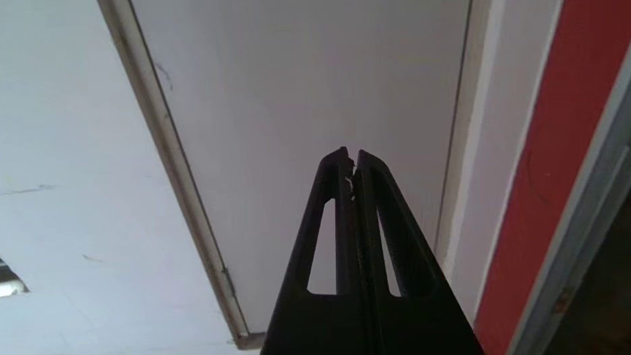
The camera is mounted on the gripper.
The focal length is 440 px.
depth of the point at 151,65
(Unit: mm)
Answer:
701 mm
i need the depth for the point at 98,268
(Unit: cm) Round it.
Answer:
95 cm
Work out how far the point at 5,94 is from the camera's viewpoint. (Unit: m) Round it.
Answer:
0.68 m
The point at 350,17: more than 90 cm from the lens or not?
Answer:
no
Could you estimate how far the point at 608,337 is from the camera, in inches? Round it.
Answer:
38 in
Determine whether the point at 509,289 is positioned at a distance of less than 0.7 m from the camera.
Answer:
no
